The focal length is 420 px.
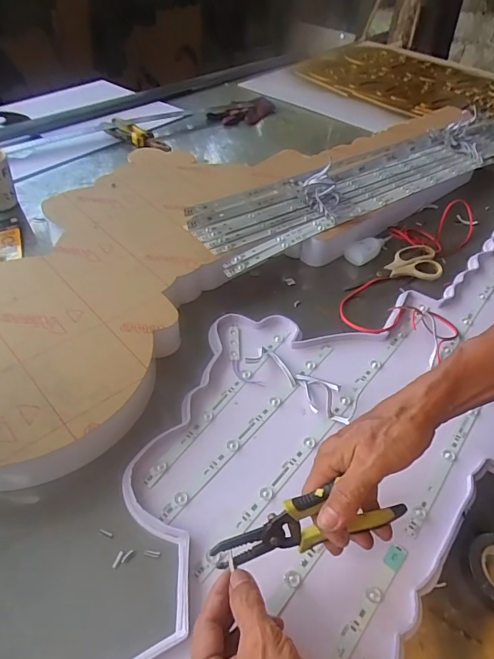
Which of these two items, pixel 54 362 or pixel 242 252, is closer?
pixel 54 362

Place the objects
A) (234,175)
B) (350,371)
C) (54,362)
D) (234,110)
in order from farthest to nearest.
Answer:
(234,110)
(234,175)
(350,371)
(54,362)

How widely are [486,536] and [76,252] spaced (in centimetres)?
60.7

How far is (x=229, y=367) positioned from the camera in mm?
536

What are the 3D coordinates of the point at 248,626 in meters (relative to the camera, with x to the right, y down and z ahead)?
(0.001, 0.199, 0.277)

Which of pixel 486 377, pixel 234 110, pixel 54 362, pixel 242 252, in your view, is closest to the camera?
pixel 486 377

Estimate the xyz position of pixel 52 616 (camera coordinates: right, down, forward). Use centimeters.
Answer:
(-16.3, 24.1, 35.3)

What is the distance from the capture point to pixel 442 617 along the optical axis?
0.361m

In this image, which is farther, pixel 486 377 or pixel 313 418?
pixel 313 418

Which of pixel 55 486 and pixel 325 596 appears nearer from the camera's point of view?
pixel 325 596

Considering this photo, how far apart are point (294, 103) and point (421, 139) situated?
0.534 meters

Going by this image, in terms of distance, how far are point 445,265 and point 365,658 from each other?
60.8 cm

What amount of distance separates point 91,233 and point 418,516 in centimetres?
57.4

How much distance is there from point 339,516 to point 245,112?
1119 mm

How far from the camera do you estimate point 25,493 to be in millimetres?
422

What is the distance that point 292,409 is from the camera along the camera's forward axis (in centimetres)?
49.9

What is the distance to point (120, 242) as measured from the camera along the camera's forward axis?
0.638m

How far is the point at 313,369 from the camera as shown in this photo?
1.793ft

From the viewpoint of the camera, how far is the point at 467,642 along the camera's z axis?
349 millimetres

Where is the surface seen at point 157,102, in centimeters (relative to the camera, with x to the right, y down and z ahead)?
(-23.8, -61.2, 115.5)

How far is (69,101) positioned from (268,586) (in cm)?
118.0

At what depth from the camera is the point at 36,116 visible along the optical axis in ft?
3.410

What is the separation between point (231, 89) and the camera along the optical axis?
4.370 feet
